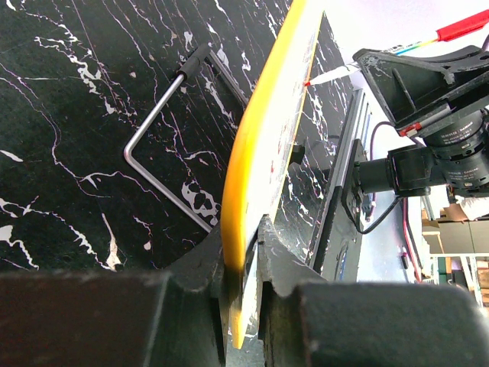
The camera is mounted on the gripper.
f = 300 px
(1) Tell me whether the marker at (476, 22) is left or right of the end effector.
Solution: Right
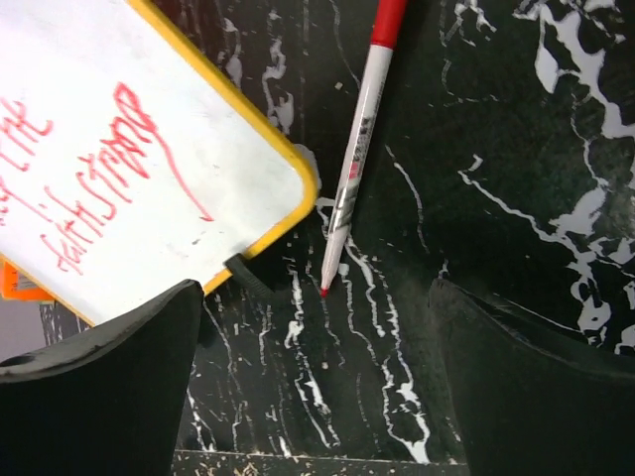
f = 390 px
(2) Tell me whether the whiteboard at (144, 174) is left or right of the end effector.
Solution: Left
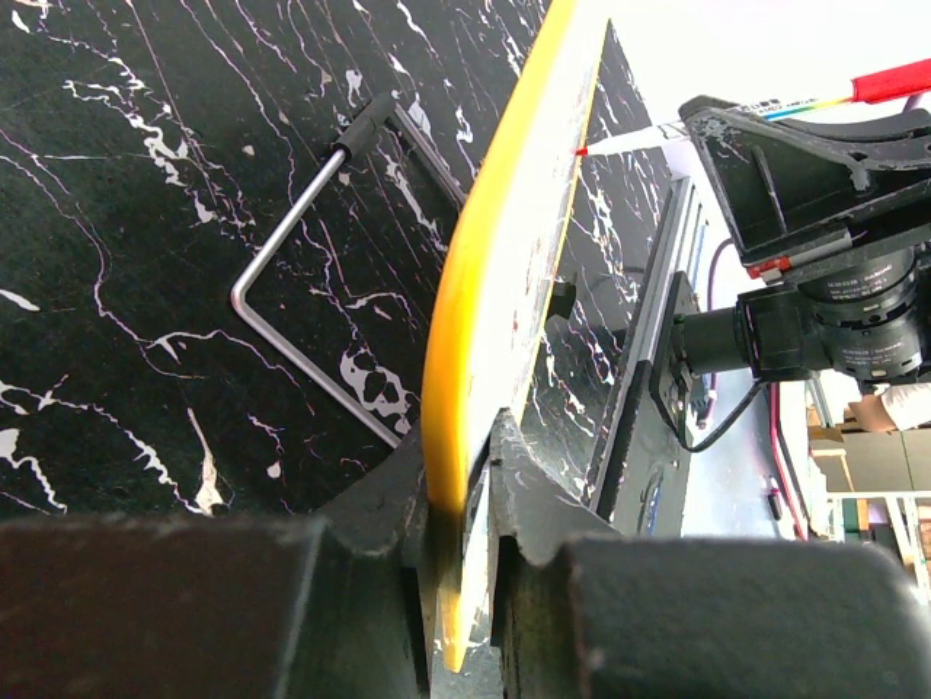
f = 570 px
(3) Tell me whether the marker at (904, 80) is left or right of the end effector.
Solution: Right
